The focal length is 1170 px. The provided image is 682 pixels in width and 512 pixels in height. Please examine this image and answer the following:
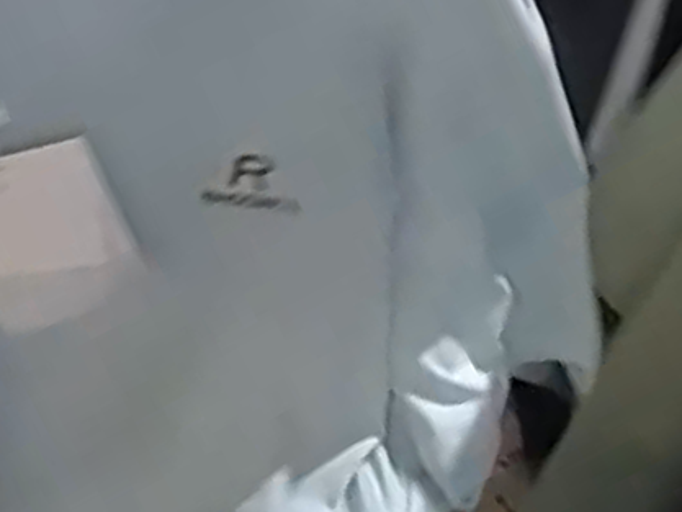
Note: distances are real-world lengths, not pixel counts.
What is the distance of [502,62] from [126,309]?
21.9 cm

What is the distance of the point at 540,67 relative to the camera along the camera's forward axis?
0.46 m

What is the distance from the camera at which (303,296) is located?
545 millimetres

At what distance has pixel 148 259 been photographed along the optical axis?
0.54 m

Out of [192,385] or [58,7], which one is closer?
[58,7]

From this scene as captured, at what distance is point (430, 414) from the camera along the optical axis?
544 millimetres

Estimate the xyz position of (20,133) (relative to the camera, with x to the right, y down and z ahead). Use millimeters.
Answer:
(-125, -48, 458)

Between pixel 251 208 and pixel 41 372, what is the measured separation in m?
0.14

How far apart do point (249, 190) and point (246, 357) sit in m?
0.09

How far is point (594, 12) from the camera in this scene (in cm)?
61.3

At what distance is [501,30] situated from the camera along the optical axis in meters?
0.44

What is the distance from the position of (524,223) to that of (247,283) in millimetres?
139

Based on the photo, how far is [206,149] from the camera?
1.612 feet

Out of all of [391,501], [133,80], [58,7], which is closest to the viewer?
[58,7]

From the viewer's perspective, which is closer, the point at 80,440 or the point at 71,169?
the point at 71,169

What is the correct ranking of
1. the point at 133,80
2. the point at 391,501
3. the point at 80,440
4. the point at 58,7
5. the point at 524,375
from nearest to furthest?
the point at 58,7, the point at 133,80, the point at 391,501, the point at 80,440, the point at 524,375

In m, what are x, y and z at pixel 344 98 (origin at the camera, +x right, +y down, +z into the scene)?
(0.001, -0.061, 0.460)

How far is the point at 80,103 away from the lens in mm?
454

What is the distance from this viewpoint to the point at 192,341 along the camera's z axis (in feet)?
1.86

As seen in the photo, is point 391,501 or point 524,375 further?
point 524,375

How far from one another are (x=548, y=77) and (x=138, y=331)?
23.2 centimetres

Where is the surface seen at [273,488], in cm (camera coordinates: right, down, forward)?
(-3.0, 10.3, 52.1)

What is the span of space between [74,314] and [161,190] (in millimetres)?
82
